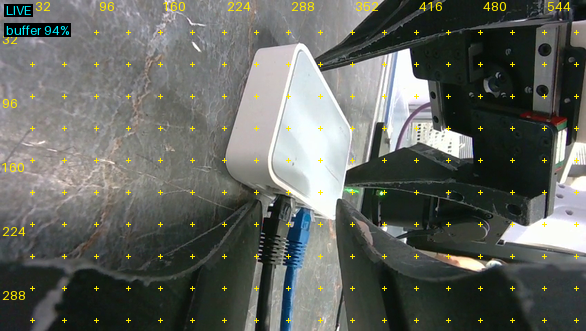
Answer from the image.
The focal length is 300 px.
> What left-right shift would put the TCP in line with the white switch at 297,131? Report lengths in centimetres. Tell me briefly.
Looks like 0.2 cm right.
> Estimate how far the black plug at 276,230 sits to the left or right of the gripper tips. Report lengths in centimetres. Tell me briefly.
0.9 cm left or so.
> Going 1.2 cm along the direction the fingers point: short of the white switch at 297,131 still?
Yes.
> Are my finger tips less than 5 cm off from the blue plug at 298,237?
Yes.
